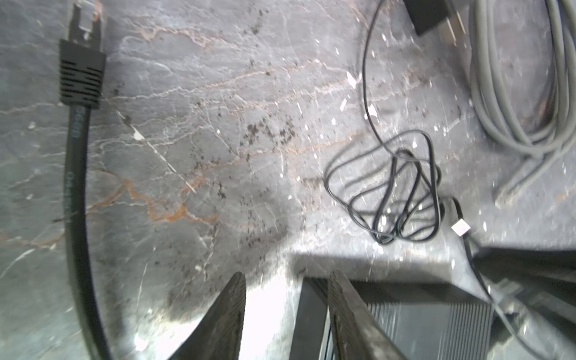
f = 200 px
distance from camera to the switch near (x=421, y=327) (millimetres)? Digits only. 122
distance from camera to point (x=496, y=60) (millimetres)? Digits only. 157
distance from camera to point (x=89, y=338) (millimetres)? Digits only. 82
distance from camera to point (x=100, y=272) (millimetres)? Digits only. 92
distance from camera to point (x=364, y=318) (millimetres)? Digits only. 61
